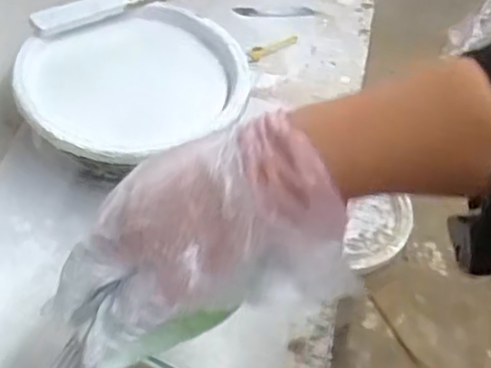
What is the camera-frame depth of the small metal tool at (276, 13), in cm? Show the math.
Opposite edges: (233, 12), (317, 12)
Physical span parallel to the image plane: about 11.0 cm
Span in the image = 317 - 233 = 84 px
Focal length: about 650 px
Distance = focal length * physical span / span in the image = 650 * 11.0 / 84 = 85.1 cm
